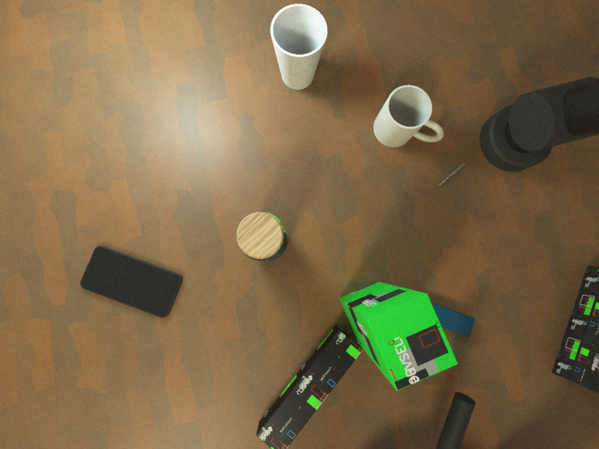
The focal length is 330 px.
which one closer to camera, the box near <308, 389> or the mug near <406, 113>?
box
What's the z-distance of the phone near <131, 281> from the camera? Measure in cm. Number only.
50.5
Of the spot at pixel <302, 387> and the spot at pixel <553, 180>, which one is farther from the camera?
spot at pixel <553, 180>
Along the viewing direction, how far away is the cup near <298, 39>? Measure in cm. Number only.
51.1
